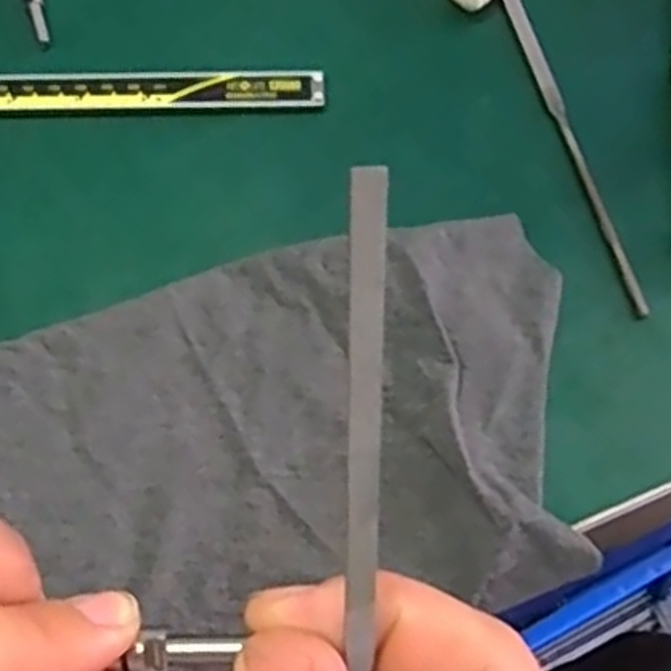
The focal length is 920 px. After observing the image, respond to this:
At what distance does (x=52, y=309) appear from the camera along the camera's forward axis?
31.8 cm

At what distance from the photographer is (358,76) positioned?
0.36m

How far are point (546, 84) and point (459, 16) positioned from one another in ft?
0.16

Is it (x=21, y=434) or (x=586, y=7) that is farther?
(x=586, y=7)

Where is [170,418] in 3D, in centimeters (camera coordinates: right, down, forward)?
(-5.4, 2.7, 29.7)

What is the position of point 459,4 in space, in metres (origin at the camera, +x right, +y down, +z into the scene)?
(0.048, -0.130, 0.369)

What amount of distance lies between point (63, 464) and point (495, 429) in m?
0.14

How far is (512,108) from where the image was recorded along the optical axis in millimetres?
356

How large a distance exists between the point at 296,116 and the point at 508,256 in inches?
3.82

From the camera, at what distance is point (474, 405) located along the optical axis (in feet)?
1.00

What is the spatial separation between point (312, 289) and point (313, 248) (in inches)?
0.61

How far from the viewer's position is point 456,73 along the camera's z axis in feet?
1.20

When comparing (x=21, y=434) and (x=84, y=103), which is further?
(x=84, y=103)

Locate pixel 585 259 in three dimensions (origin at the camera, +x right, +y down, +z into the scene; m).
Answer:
(0.088, -0.027, 0.331)

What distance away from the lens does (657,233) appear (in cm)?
34.1

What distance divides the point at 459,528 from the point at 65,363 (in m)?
0.14

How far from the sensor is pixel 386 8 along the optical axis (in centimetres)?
37.9

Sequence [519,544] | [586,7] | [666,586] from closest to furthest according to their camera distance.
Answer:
[519,544] < [586,7] < [666,586]

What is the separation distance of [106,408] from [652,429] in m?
0.18

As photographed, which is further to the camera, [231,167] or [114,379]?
[231,167]

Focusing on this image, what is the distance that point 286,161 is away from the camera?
1.135ft

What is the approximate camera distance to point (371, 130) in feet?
1.15

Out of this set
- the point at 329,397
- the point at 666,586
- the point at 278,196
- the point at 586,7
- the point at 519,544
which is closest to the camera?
the point at 519,544
